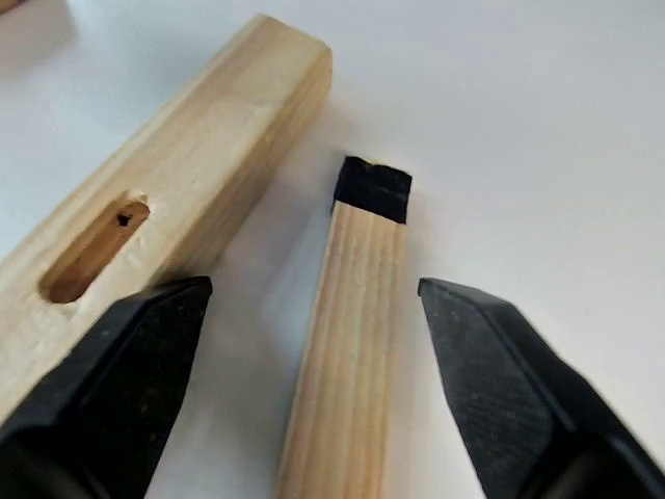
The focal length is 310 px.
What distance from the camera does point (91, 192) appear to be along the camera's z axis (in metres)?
0.089

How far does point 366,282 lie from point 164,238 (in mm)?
62

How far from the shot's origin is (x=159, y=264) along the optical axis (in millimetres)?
84

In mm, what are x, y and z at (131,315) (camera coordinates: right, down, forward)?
(-40, 10, 65)

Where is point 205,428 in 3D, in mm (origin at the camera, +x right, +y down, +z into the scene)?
(-34, 45, 88)

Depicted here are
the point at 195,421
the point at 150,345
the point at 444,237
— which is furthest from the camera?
the point at 444,237

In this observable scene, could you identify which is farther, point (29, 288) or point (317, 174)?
point (317, 174)

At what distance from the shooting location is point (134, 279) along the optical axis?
8.2 cm

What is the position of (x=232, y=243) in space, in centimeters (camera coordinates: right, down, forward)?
(-3.4, -0.9, 11.3)

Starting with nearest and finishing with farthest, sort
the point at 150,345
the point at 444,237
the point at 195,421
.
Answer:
1. the point at 150,345
2. the point at 195,421
3. the point at 444,237

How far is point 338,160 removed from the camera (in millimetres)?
133

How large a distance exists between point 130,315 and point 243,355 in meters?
0.040

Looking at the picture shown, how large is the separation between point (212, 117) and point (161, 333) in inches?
2.86

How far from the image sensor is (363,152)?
13.5 cm

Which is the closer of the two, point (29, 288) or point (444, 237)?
point (29, 288)

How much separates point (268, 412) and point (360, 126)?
4.67 inches

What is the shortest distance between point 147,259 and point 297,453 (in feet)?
0.211

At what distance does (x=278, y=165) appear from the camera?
126mm

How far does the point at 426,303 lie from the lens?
97mm

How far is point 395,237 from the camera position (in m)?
0.114

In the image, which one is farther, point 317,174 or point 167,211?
point 317,174

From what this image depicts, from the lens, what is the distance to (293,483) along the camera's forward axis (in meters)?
0.078

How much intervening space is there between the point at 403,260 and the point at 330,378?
2.03 inches
